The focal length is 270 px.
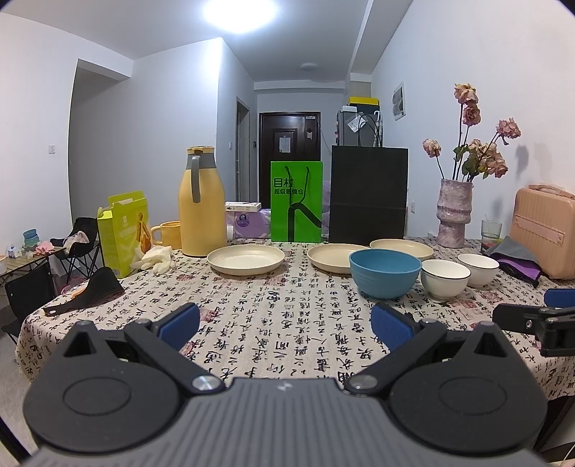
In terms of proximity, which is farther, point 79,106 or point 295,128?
point 295,128

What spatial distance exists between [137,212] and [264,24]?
3010 millimetres

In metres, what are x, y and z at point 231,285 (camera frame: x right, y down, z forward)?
(-0.120, 0.102, 0.574)

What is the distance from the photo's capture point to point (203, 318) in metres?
0.426

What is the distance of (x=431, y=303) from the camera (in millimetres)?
467

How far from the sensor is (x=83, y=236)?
204.1cm

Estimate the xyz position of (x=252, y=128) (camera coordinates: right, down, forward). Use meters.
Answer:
(-0.639, -2.090, 4.782)

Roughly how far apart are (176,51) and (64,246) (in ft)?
9.129

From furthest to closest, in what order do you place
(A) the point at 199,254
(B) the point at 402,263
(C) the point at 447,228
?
(C) the point at 447,228
(A) the point at 199,254
(B) the point at 402,263

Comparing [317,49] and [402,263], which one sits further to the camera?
[317,49]

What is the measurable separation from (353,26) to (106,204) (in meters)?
4.091

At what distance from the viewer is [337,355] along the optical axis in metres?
0.341

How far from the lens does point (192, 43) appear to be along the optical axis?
2.681 metres

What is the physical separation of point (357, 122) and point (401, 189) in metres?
2.814

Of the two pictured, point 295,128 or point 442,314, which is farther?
point 295,128

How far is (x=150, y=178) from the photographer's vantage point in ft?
10.340

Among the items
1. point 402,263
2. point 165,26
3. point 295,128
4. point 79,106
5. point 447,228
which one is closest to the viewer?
point 402,263

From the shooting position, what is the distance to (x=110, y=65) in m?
2.384

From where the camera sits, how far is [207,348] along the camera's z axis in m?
0.348

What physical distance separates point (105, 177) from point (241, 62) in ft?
9.030

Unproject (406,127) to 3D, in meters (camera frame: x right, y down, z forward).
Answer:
(1.151, -1.061, 2.234)

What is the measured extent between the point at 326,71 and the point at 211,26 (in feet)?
7.661

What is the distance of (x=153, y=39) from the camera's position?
237.0 cm
